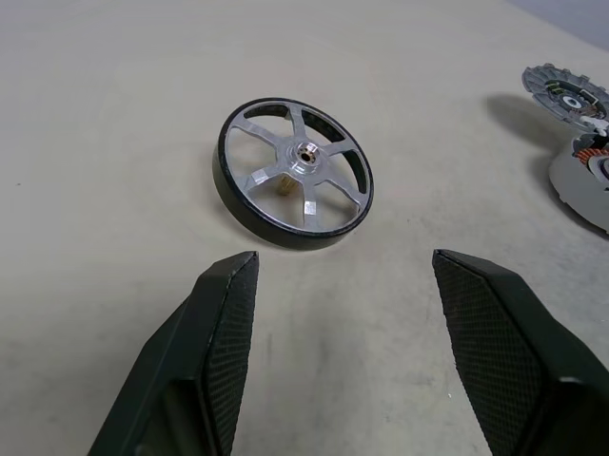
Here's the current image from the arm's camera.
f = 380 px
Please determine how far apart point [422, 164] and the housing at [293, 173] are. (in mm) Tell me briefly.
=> 106 mm or so.
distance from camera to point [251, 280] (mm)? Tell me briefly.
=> Roughly 94 mm.
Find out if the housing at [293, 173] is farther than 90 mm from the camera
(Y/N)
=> Y.
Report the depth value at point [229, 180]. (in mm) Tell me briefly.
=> Maybe 155 mm.
